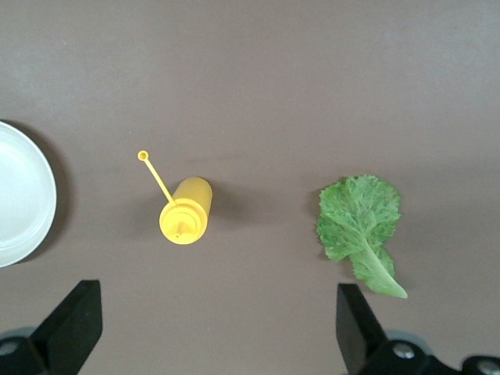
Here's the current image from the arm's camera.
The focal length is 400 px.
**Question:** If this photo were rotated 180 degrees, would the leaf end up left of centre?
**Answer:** yes

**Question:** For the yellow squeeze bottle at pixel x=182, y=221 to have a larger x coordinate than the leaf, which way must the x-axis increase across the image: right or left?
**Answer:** left

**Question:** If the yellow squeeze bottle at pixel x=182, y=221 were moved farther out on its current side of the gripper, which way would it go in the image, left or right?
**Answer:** left

